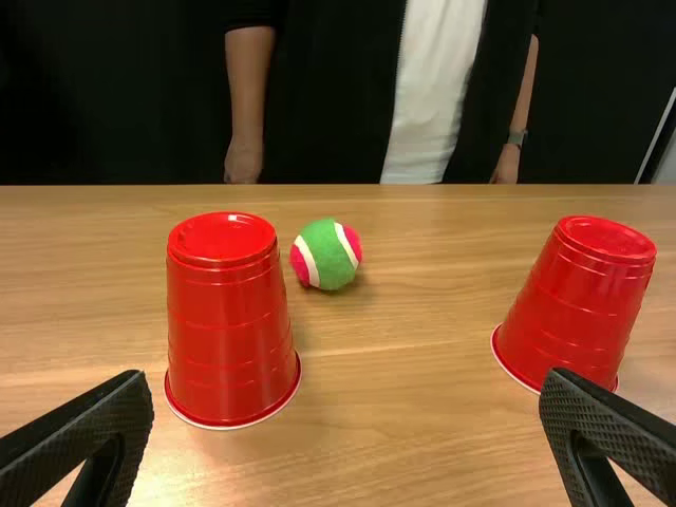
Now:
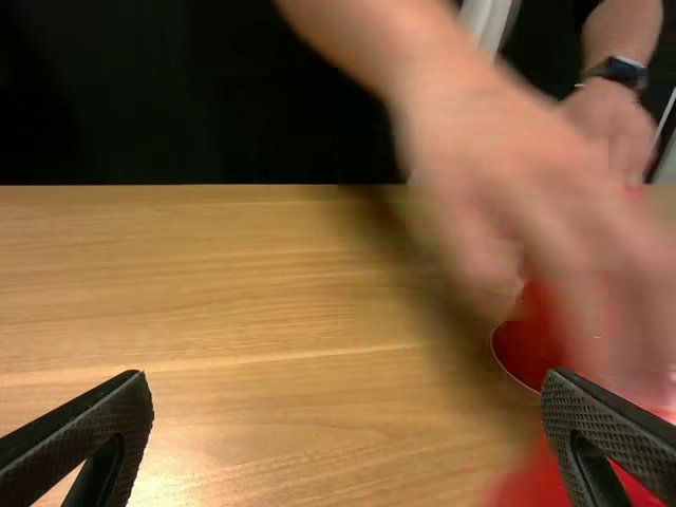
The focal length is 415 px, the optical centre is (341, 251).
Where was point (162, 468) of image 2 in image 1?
[162, 468]
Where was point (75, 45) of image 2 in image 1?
[75, 45]
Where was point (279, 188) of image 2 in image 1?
[279, 187]
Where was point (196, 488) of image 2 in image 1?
[196, 488]
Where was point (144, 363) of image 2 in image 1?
[144, 363]
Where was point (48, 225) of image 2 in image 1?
[48, 225]
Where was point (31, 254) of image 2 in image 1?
[31, 254]
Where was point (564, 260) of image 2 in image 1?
moved
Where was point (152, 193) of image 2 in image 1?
[152, 193]
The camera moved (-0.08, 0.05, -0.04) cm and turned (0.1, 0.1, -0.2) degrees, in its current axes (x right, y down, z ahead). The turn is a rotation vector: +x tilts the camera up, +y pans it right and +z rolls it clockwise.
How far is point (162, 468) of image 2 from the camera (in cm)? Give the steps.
In image 1: (162, 468)
Lens distortion: small
Without the rotation = (162, 468) rotated by (-0.1, -0.1, 0.2) degrees = (160, 468)
Parallax in x = 160 - 162 = -2 px, too small to triangulate
Estimated depth ≈ 23.2 cm
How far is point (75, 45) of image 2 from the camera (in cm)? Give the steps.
In image 1: (75, 45)
Lens distortion: small
Without the rotation = (75, 45) rotated by (-0.1, -0.1, 0.2) degrees = (75, 45)
Parallax in x = 75 - 75 = 0 px, too small to triangulate
Estimated depth ≈ 54.0 cm
